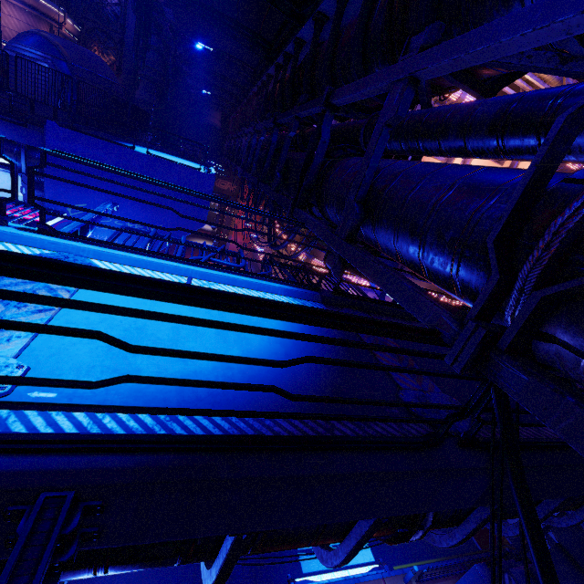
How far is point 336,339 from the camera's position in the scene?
204 centimetres

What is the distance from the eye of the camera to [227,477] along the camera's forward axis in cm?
203

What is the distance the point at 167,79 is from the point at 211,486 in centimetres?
4571

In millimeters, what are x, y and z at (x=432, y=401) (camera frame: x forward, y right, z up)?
(3947, 1906, -1486)

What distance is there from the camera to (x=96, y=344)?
297 cm

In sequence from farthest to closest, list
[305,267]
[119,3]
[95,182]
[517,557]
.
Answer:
1. [119,3]
2. [517,557]
3. [95,182]
4. [305,267]

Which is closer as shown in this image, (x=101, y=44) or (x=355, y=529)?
(x=355, y=529)

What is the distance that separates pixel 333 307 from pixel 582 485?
14.2 ft

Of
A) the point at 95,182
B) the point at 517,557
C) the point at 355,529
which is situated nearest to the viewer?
the point at 355,529

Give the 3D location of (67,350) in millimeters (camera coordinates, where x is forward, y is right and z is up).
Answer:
(2775, -2138, -559)

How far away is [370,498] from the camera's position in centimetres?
261

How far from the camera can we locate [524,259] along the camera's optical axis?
1976 mm

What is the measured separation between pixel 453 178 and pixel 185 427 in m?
3.44

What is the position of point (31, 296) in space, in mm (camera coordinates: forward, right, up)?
(1427, -1273, -20)

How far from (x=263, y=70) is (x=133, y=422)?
16495 millimetres

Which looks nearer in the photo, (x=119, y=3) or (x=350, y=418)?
(x=350, y=418)

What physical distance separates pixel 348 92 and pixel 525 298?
173 inches

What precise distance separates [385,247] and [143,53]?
37.1 ft

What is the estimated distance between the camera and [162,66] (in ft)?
112

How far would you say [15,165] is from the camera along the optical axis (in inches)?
161

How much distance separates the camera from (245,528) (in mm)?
2328

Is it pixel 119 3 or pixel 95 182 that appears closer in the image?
pixel 95 182

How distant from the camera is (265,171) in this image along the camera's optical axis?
34.1 feet
